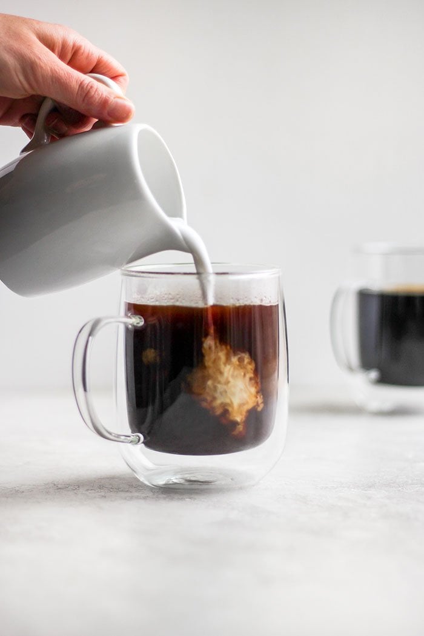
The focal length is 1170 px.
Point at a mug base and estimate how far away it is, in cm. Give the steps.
Location: (195, 479)
Opposite edges: (137, 476), (254, 481)
Size in pixels = sqrt((254 - 137)^2 + (481 - 476)^2) = 117 px
Actual size ≈ 6.0 cm
Distance = focal length * actual size / size in pixels = 1170 * 6.0 / 117 = 60.0 cm
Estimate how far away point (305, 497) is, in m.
0.601
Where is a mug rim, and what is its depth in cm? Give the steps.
Location: (192, 269)
Opposite edges: (120, 269), (280, 269)
Size in pixels = 280 - 120 = 160 px
Actual size ≈ 8.5 cm
Distance = focal length * actual size / size in pixels = 1170 * 8.5 / 160 = 62.2 cm
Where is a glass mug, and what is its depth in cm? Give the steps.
Location: (194, 375)
Opposite edges: (192, 266), (192, 486)
Size in pixels = 486 - 266 = 220 px
Actual size ≈ 11.1 cm
Distance = focal length * actual size / size in pixels = 1170 * 11.1 / 220 = 59.0 cm
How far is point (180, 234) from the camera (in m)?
0.581
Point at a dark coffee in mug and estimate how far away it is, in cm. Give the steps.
Location: (203, 377)
Opposite edges: (129, 415), (278, 338)
Size in pixels = sqrt((278 - 129)^2 + (415 - 338)^2) = 168 px
Actual size ≈ 8.4 cm
Distance = focal length * actual size / size in pixels = 1170 * 8.4 / 168 = 58.5 cm
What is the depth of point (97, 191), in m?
0.573
